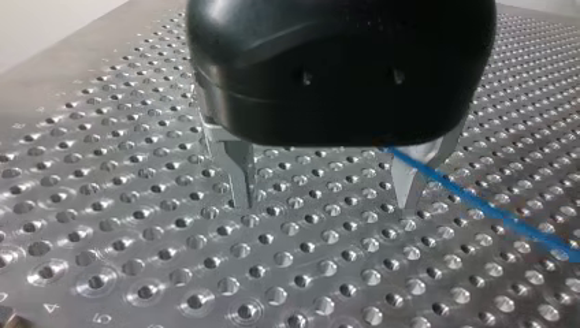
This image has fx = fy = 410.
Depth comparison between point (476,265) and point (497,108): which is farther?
point (497,108)
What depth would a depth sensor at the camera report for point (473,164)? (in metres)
roughly 0.275 metres
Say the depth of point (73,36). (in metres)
roughly 0.344 metres
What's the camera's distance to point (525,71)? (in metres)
roughly 0.433 metres
